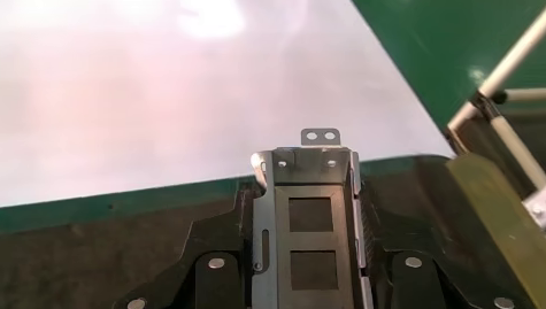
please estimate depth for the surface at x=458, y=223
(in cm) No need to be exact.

roughly 29 cm

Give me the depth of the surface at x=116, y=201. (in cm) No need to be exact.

roughly 23 cm

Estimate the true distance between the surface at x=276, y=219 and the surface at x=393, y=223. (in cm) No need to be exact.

roughly 4 cm

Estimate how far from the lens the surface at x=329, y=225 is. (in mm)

roughly 156 mm

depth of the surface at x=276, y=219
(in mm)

roughly 156 mm

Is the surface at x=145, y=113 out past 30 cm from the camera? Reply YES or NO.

YES

